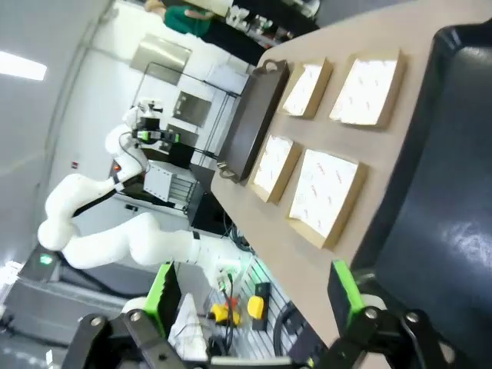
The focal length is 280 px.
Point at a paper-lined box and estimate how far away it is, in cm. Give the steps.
Location: (332, 180)
Opposite edges: (312, 243), (337, 156)
Span in the image = √((337 - 312)² + (243 - 156)²) = 91 px
Physical span ≈ 14.7 cm
Depth = focal length × physical span / span in the image = 280 × 14.7 / 91 = 45.2 cm
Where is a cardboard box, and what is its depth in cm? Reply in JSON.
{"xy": [308, 98], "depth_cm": 60.8}
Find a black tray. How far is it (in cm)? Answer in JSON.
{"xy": [264, 88], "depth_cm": 87.9}
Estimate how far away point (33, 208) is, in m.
3.24
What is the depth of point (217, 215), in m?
1.75
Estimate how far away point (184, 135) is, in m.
4.21
